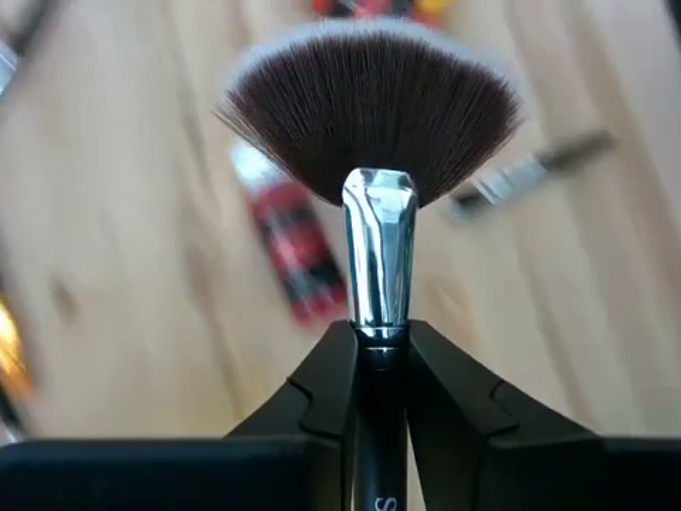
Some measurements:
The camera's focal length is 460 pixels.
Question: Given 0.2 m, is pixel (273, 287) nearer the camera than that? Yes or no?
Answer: no

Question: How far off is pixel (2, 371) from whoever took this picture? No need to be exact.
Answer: around 0.22 m

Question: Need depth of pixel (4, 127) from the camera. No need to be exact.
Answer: around 0.24 m

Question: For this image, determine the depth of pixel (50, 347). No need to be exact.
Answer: around 0.23 m

